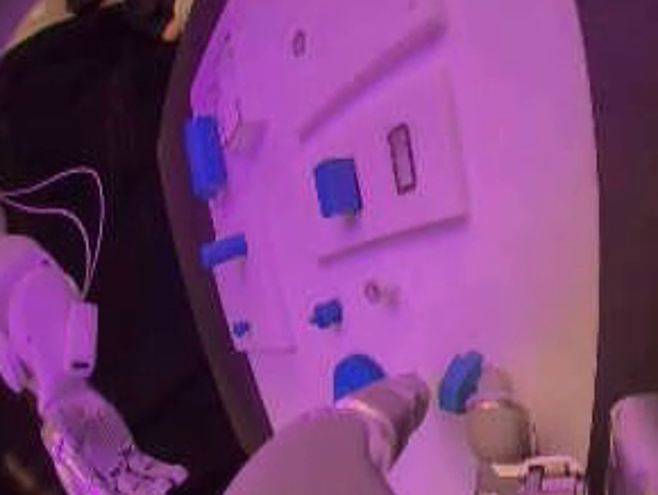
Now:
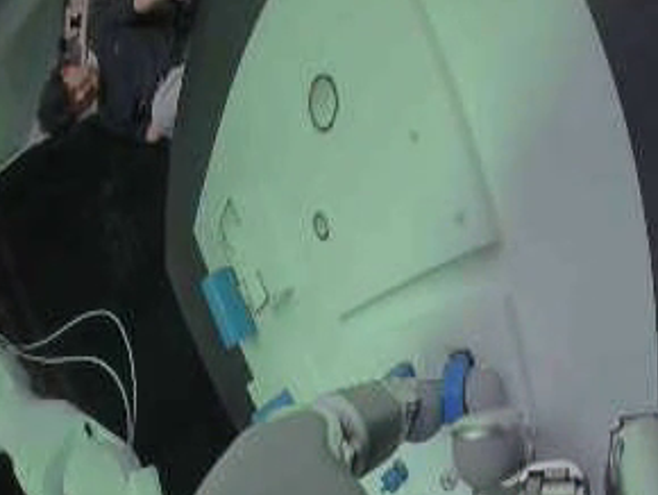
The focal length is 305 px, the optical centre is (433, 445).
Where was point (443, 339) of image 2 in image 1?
[385, 125]
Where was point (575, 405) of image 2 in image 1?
[508, 179]
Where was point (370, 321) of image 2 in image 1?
[326, 131]
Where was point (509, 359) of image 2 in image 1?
[443, 131]
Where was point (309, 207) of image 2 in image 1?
[294, 28]
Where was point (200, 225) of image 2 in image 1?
[197, 83]
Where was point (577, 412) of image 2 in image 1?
[510, 187]
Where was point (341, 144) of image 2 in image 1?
out of view
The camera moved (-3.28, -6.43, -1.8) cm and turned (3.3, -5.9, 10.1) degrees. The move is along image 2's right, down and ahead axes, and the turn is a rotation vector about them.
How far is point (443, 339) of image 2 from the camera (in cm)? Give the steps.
Same point in image 1: (385, 125)
Lens distortion: too large to triangulate
Estimated depth ≈ 13.2 cm
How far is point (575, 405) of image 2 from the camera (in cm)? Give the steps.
Same point in image 1: (508, 179)
Lens distortion: too large to triangulate
Estimated depth ≈ 11.4 cm
